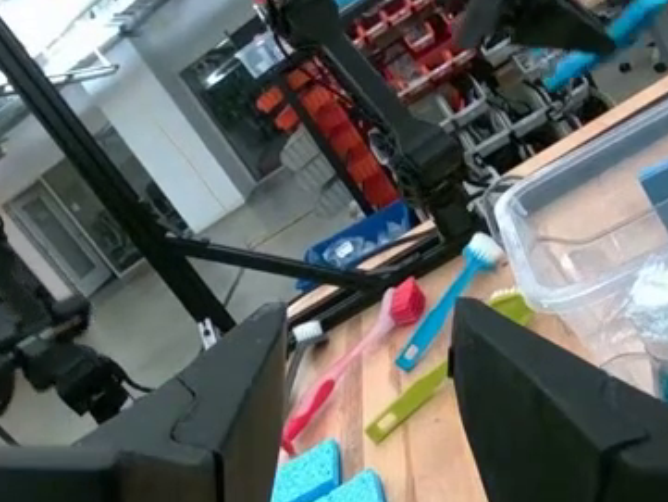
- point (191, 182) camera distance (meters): 5.656
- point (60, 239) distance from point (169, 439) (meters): 5.795
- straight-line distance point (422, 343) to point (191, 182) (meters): 5.273
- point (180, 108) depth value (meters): 5.488
